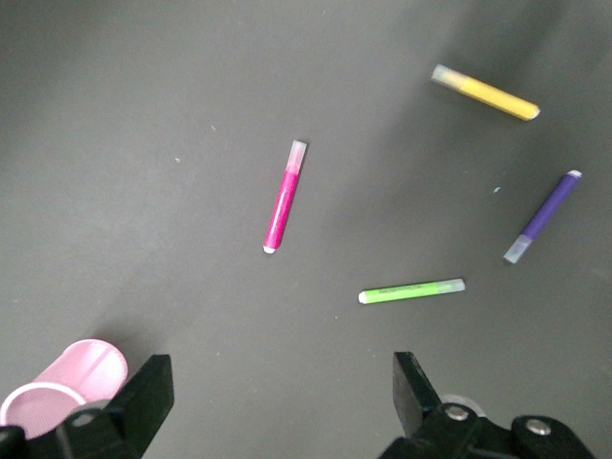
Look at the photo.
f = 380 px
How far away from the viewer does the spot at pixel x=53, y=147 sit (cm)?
42.2 centimeters
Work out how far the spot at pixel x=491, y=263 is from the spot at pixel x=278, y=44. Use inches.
14.6 inches
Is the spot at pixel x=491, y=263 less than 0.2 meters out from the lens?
No
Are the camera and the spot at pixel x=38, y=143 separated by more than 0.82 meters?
No
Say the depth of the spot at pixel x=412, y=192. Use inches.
18.0 inches
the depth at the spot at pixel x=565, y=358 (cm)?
51.2 centimeters
